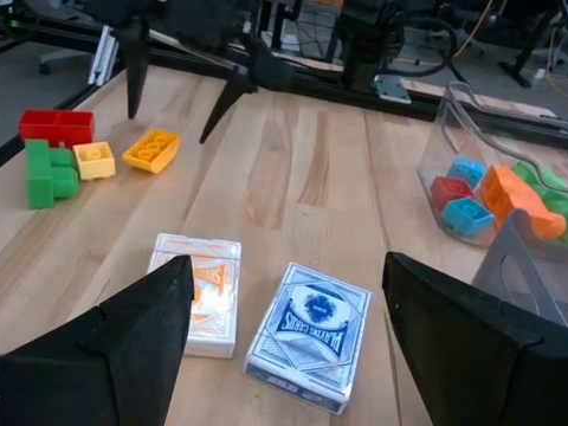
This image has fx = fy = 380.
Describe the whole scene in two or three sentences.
Two packs of playing cards lie on a light wooden tabletop between the dark fingers of a gripper. Several toy building bricks sit on the left, and clear containers stand on the right, one with more colourful bricks in it. Another dark robotic gripper reaches in from the top, with cables and equipment in the background.
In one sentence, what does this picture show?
It shows a wooden table with two decks of cards, some toy bricks and clear plastic bins, seen from a gripper's camera with another robot gripper nearby.
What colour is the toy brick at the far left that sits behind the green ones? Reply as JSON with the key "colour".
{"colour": "red"}
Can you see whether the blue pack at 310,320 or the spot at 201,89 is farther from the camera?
When the blue pack at 310,320 and the spot at 201,89 are compared by camera distance, the farther is the spot at 201,89.
